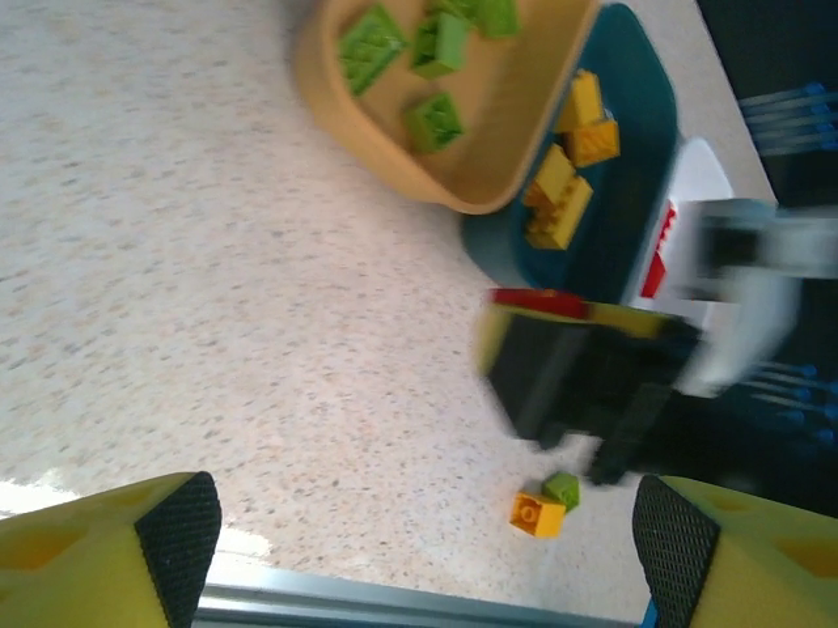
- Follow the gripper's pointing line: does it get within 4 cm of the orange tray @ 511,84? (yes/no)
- no
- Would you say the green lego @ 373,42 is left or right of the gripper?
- left
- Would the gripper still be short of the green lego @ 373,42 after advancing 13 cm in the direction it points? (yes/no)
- yes
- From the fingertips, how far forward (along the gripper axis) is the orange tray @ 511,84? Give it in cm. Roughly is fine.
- Looks like 36 cm.
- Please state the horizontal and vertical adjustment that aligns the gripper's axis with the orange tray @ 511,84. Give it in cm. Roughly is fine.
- Shift 6 cm right and 5 cm up.
